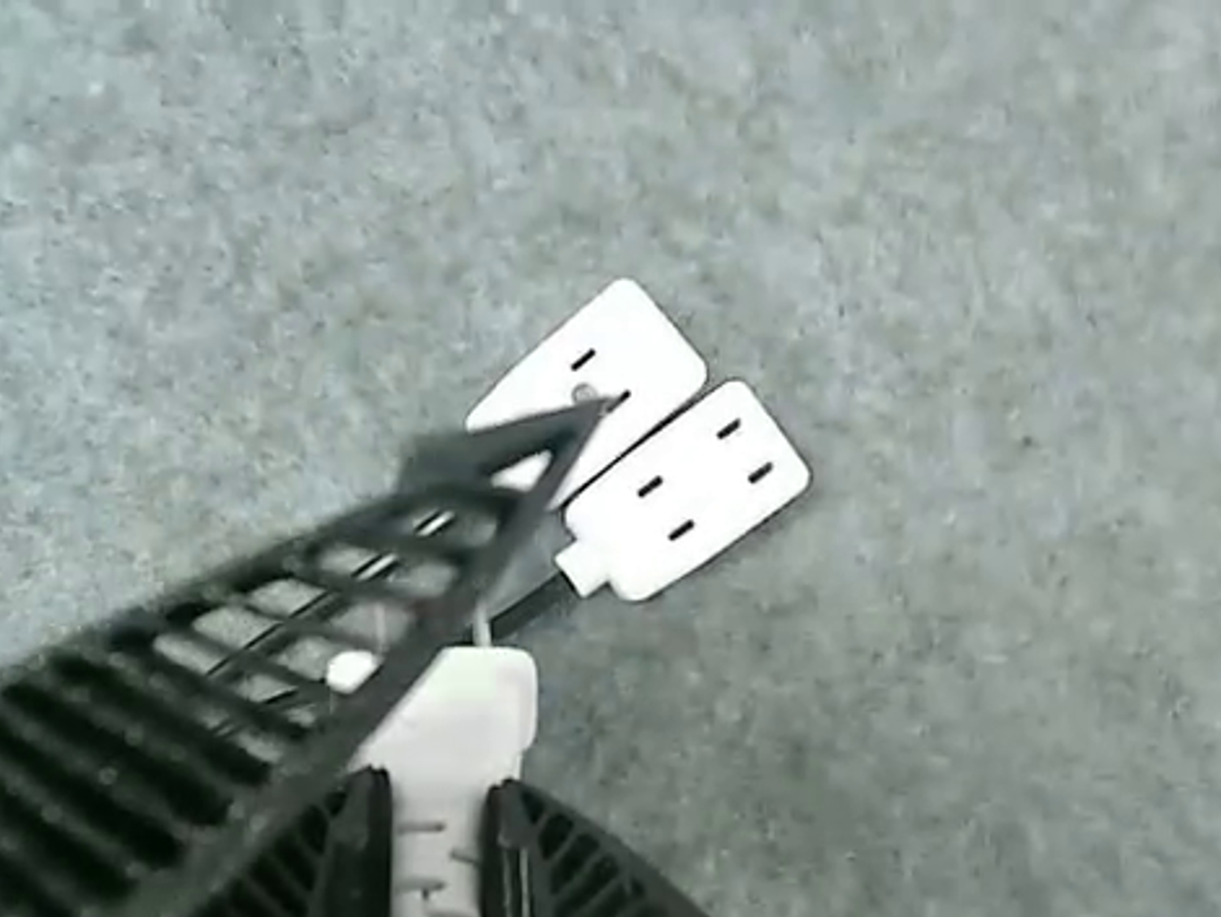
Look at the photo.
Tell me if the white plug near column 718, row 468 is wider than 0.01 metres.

Yes

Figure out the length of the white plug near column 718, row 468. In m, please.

That's around 0.057 metres.

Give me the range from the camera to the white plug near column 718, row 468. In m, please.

That's 0.257 metres.

